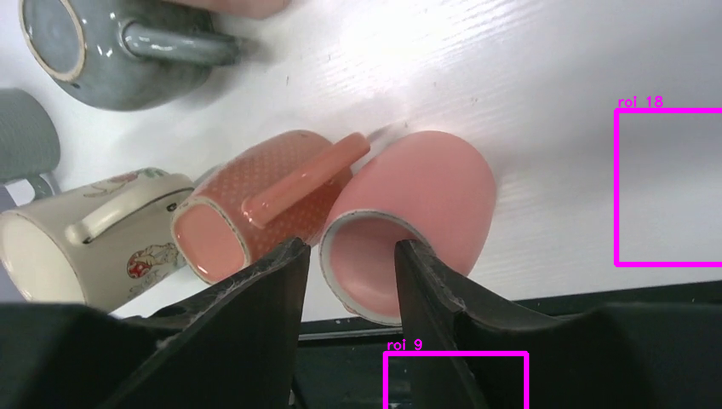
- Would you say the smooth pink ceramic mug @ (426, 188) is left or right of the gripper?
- Right.
